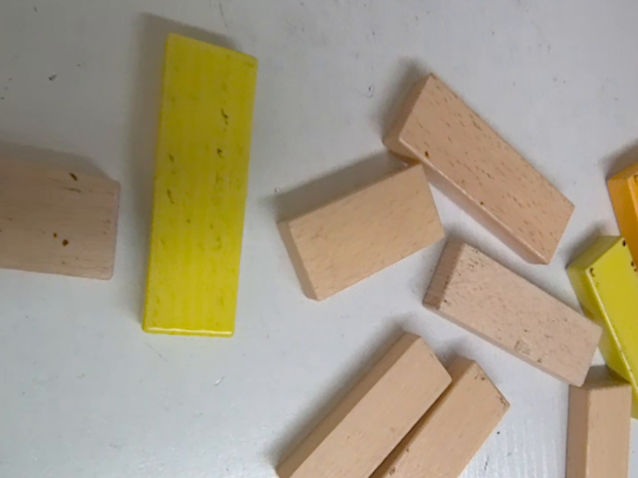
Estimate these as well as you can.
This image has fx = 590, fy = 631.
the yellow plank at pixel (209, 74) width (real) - 28 mm
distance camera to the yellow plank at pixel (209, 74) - 187 mm
